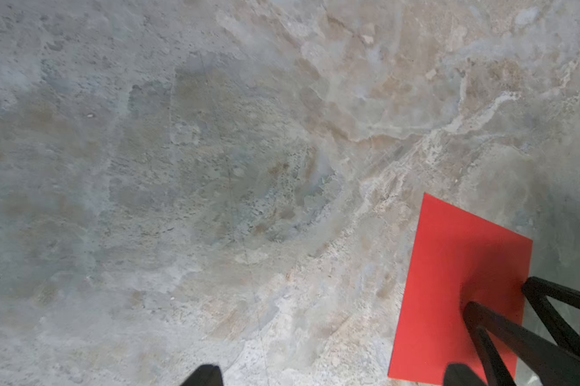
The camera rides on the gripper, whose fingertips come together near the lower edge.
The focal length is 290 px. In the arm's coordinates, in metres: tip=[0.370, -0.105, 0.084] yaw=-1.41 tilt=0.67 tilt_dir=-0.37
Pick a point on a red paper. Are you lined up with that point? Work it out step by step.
Red paper: pixel (469, 257)
Where the gripper would land if lowered straight down: (279, 318)
Offset right in the image ≈ 0.148 m
Offset up in the image ≈ 0.030 m
Image right, in the arm's axes = (cos(yaw), sin(yaw)) = (cos(-1.41), sin(-1.41)) = (0.160, -0.987)
Image up, in the arm's axes = (-sin(yaw), cos(yaw)) = (0.987, 0.160)
Move = offset right * image right + offset up * image up = 0.148 * (0.160, -0.987) + 0.030 * (0.987, 0.160) = (0.053, -0.141) m
Target = tip + move = (0.370, -0.105) + (0.053, -0.141) = (0.423, -0.246) m
Distance to move = sqrt(0.053^2 + (-0.141)^2) = 0.151 m
Lined up (within 0.02 m)? 0.151 >= 0.02, so no
